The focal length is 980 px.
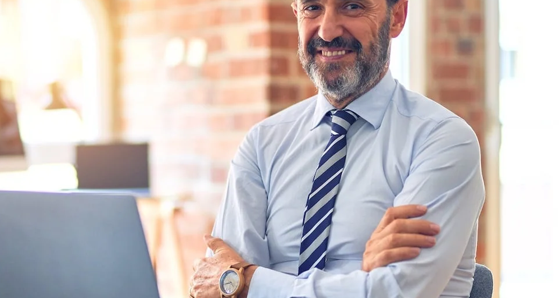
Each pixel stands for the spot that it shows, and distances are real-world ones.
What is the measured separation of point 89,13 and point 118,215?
3.48m

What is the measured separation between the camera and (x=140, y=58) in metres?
4.46

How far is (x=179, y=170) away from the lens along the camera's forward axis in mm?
4135

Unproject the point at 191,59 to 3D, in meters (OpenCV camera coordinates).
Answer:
(-0.36, -0.37, 4.02)

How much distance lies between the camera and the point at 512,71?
456 cm

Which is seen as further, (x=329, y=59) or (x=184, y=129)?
(x=184, y=129)

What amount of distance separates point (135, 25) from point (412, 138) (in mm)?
2791

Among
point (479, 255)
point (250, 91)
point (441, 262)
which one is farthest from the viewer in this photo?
point (479, 255)

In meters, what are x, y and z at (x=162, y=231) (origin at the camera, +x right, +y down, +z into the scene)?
(-0.50, 0.35, 4.15)

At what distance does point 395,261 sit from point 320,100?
1.79 feet

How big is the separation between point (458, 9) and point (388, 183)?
2.48m

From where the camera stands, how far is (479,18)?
171 inches

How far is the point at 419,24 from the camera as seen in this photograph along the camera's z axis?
4.18 metres

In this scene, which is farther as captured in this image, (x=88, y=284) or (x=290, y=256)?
(x=290, y=256)

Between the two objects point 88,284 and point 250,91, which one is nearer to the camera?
point 88,284

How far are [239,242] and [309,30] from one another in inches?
18.8

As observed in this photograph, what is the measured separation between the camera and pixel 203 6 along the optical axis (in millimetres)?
3944

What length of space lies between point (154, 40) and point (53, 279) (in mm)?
3094

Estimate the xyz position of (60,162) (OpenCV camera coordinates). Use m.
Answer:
(-1.03, 0.06, 4.55)

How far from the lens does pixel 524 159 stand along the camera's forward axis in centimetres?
462

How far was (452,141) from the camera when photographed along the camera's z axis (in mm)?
1876

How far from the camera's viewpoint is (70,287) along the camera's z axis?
1.32 meters

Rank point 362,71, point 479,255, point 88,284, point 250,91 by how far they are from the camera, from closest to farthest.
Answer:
point 88,284
point 362,71
point 250,91
point 479,255
